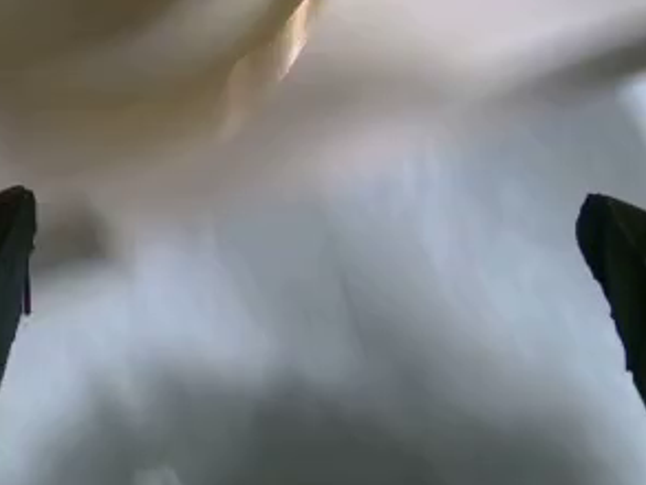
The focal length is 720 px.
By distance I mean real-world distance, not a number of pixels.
[INFO] dist point (488, 175) to point (404, 173): 7 centimeters
[INFO] point (153, 25) z distance from camera: 21 centimeters
[INFO] viewer distance to point (230, 402): 67 centimeters
[INFO] point (329, 481) to point (153, 25) straight line: 54 centimeters
[INFO] lens-to-point (111, 373) distance: 68 centimeters
